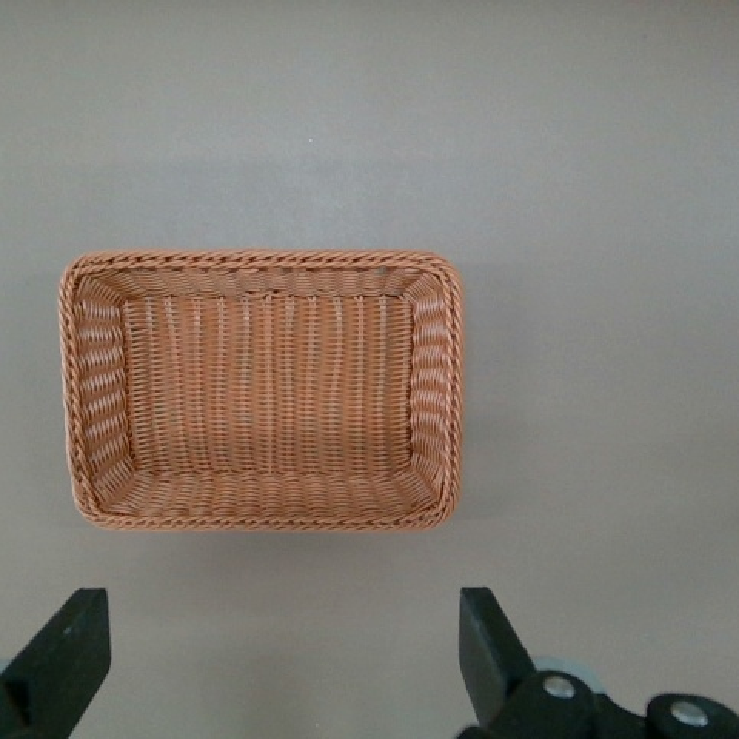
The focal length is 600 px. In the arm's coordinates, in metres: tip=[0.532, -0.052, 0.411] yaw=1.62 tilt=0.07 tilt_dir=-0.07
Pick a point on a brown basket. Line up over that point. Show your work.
Brown basket: at (251, 388)
Spot straight below the gripper: (316, 374)
Gap right in the picture ≈ -0.063 m
Gap up in the picture ≈ -0.013 m
Picture right, in the arm's axes = (cos(yaw), sin(yaw)) = (cos(1.62), sin(1.62)) = (-0.049, 0.999)
Picture up, in the arm's axes = (-sin(yaw), cos(yaw)) = (-0.999, -0.049)
Move = gap right * picture right + gap up * picture up = -0.063 * (-0.049, 0.999) + (-0.013) * (-0.999, -0.049) = (0.016, -0.062) m
Target = tip + move = (0.532, -0.052) + (0.016, -0.062) = (0.548, -0.114) m
Length of the move = sqrt(0.016^2 + (-0.062)^2) = 0.064 m
Lined up already (within 0.02 m)? 0.064 >= 0.02, so no
